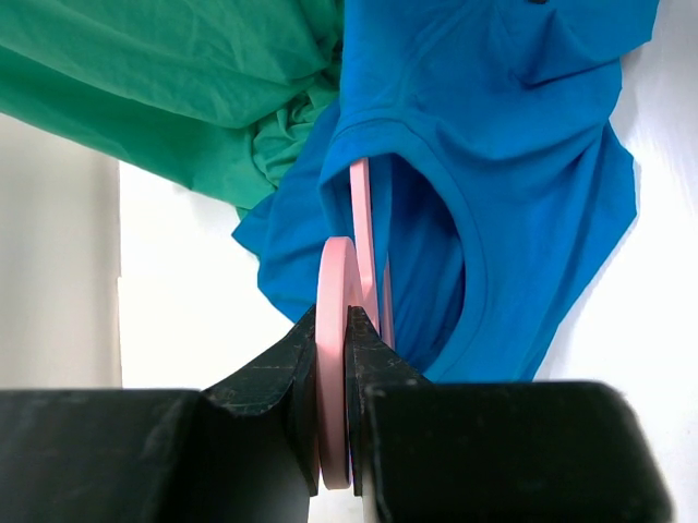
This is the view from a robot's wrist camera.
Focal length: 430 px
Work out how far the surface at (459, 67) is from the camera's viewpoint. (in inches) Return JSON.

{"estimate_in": 10.4}

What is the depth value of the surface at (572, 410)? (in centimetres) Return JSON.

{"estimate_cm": 3.2}

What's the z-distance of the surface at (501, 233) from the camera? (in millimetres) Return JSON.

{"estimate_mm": 297}

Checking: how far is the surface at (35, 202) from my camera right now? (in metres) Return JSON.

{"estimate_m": 0.559}

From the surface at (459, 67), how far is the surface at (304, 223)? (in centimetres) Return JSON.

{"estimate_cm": 19.3}

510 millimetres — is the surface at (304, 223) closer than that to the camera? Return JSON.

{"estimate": true}

